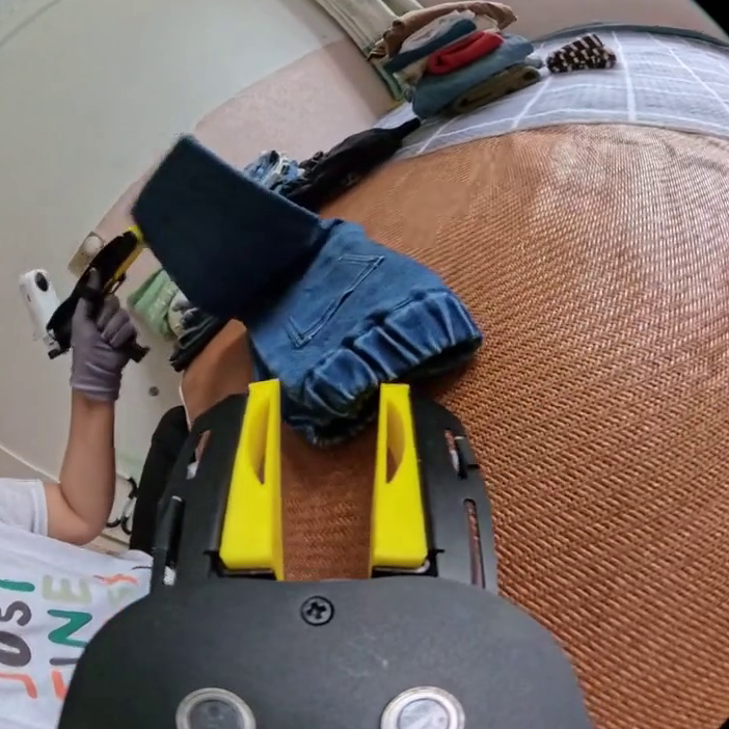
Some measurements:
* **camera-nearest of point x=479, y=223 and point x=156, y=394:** point x=479, y=223
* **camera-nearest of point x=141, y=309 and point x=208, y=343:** point x=208, y=343
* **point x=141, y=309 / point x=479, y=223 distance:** 181 cm
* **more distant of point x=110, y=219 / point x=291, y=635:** point x=110, y=219
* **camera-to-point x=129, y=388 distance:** 152 cm
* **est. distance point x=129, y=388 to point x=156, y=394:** 19 cm
